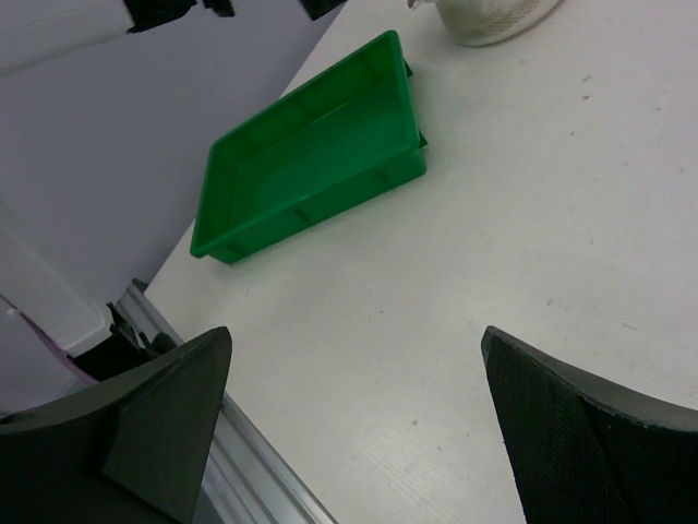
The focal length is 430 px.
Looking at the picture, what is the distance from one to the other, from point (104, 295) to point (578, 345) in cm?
76.9

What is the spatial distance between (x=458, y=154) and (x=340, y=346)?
0.859 feet

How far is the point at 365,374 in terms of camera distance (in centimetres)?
44.3

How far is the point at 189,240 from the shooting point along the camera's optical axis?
77.3 centimetres

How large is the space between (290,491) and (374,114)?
1.635 feet

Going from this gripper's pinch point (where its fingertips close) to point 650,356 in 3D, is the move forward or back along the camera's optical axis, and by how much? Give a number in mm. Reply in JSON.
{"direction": "forward", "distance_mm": 164}

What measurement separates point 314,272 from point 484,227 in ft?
0.727

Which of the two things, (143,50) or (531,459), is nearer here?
(531,459)

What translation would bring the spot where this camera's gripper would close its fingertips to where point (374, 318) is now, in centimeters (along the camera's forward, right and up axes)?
(31.9, 2.0, -3.6)

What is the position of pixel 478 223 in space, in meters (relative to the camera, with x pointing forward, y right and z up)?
(0.448, 0.126, 0.048)

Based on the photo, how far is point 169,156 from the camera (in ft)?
2.517

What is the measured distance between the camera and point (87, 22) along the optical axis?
34.5cm

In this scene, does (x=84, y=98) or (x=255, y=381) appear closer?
(x=255, y=381)

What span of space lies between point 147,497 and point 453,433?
0.318 m

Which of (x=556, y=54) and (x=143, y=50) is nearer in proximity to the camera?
(x=556, y=54)

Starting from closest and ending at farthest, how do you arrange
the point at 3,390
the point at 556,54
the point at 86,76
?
1. the point at 556,54
2. the point at 86,76
3. the point at 3,390

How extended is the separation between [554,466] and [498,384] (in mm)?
39

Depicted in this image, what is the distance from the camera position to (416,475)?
14.55 inches

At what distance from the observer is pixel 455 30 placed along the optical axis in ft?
1.863

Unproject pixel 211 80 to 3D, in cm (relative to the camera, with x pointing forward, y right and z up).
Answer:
(77.0, -26.6, 34.1)

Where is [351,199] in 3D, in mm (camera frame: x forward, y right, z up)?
(548, -8, 89)

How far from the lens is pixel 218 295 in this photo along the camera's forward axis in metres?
0.647

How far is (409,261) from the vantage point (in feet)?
1.561

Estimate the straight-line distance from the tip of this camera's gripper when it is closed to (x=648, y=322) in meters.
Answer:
0.284

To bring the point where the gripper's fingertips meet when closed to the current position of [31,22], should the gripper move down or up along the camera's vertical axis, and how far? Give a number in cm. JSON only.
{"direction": "up", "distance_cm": 20.8}

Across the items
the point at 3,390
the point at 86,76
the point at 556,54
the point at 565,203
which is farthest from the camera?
the point at 3,390

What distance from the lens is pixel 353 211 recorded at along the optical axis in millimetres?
562
